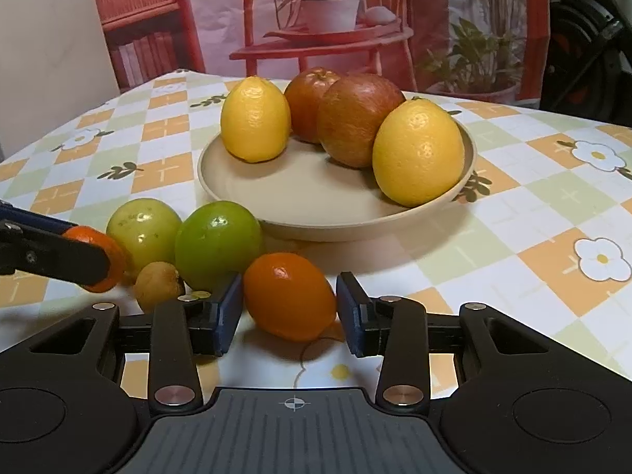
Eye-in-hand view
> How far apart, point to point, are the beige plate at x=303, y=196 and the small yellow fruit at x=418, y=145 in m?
0.089
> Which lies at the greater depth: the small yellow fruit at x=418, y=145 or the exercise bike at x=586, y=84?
exercise bike
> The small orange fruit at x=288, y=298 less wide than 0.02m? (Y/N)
N
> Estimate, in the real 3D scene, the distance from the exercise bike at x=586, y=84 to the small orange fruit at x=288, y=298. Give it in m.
1.296
